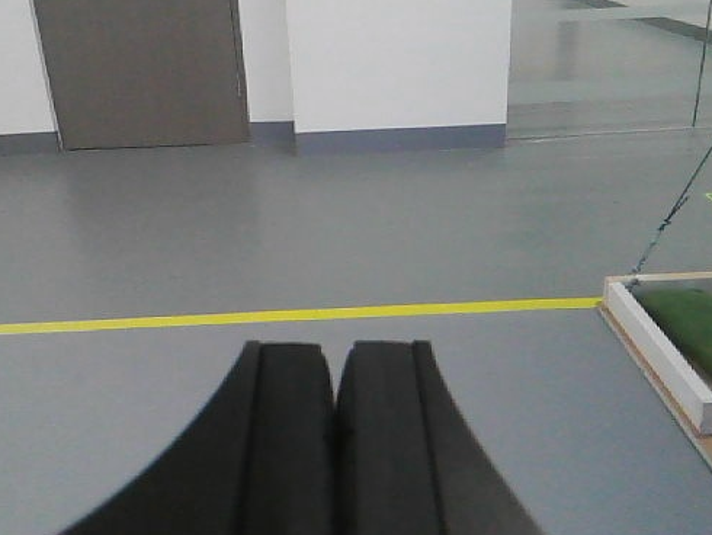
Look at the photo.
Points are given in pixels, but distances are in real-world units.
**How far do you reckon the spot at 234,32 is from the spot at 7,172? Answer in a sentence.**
Going straight from the spot at 234,32 to the spot at 7,172 covers 1.21 m.

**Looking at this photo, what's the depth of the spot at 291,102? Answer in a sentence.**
Looking through the camera, the spot at 291,102 is about 3.39 m away.

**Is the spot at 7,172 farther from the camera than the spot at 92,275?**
yep

